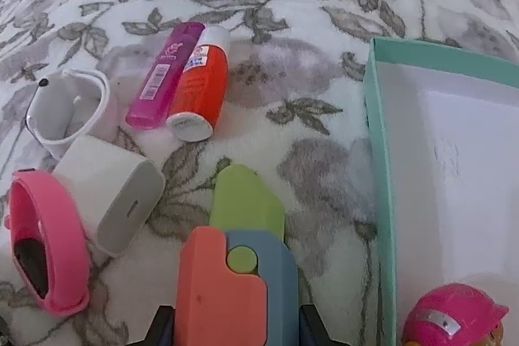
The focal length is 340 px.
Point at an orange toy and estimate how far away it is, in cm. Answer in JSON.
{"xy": [221, 305], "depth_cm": 10.8}
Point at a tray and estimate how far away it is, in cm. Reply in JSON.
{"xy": [518, 185], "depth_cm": 12.9}
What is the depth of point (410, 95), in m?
0.155
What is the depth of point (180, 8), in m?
0.216
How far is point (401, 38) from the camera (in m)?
0.177
